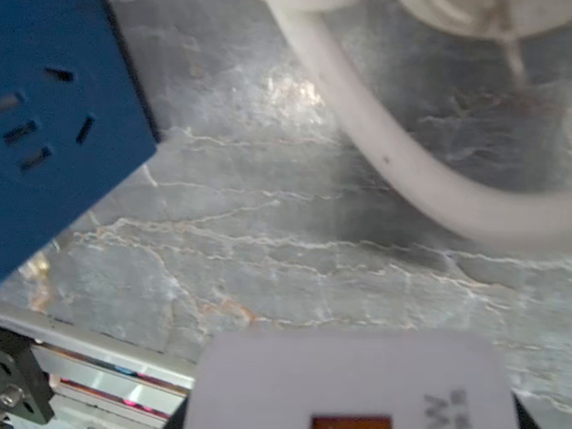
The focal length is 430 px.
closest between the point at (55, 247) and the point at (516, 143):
The point at (516, 143).
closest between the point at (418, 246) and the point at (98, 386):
The point at (418, 246).
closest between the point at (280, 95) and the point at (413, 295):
The point at (280, 95).
